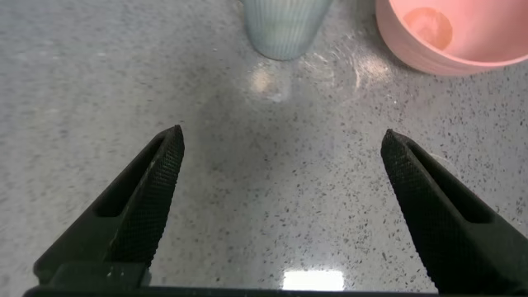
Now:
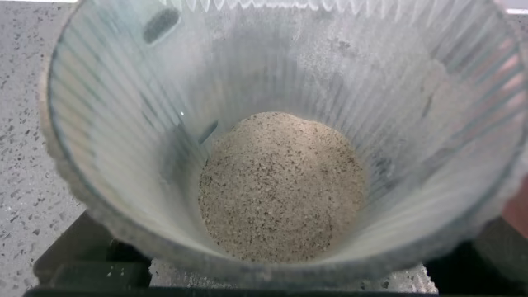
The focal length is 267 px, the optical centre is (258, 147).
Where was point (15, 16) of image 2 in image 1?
out of view
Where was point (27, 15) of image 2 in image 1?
out of view
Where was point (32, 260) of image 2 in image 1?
[171, 67]
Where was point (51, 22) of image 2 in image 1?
out of view
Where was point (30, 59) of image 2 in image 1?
out of view
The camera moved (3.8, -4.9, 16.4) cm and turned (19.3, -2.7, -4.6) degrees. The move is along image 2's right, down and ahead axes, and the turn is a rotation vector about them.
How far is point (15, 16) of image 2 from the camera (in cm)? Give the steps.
Match in image 1: out of view, so can't triangulate
Estimated depth ≈ 22.8 cm
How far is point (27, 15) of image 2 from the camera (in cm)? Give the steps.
Match in image 1: out of view, so can't triangulate
Estimated depth ≈ 22.9 cm
